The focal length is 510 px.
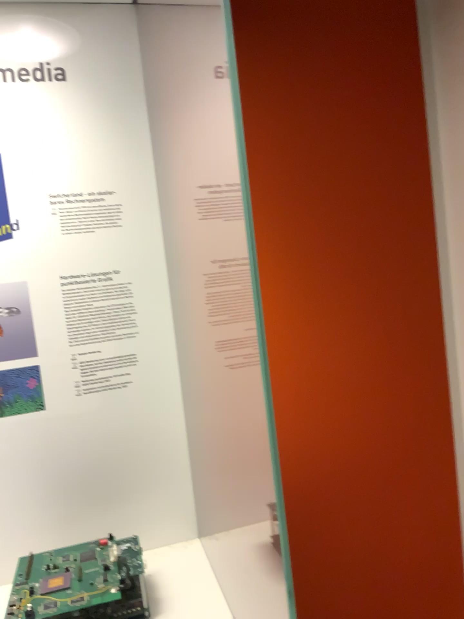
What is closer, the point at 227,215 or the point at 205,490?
the point at 227,215

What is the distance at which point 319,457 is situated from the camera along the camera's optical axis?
1185mm

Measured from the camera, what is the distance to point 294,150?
3.70 feet

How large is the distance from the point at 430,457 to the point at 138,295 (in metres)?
0.93

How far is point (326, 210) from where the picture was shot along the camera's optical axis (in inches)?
45.6

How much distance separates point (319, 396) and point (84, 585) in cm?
62

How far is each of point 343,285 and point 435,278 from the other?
26 cm

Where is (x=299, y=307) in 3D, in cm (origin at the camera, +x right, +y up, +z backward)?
(15, -1, -115)

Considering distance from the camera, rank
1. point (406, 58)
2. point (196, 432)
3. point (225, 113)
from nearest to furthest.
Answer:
point (225, 113)
point (196, 432)
point (406, 58)

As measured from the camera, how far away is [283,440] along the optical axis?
115cm

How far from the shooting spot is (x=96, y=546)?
84cm

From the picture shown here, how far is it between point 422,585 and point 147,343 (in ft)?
3.37

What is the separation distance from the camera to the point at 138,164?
2.50 feet

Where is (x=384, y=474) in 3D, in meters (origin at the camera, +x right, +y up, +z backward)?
(0.37, -0.41, -1.24)

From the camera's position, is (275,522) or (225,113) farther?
(275,522)

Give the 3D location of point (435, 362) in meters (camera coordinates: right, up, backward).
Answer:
(0.51, -0.15, -1.27)

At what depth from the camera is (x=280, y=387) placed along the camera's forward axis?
1.15 m

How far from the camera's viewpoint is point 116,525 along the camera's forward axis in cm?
86

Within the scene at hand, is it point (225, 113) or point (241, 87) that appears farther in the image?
point (241, 87)

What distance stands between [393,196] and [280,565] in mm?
842

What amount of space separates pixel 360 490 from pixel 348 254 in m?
0.56

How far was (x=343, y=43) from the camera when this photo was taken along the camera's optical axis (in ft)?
3.81

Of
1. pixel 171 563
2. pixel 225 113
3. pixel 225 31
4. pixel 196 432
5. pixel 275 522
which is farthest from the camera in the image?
pixel 275 522
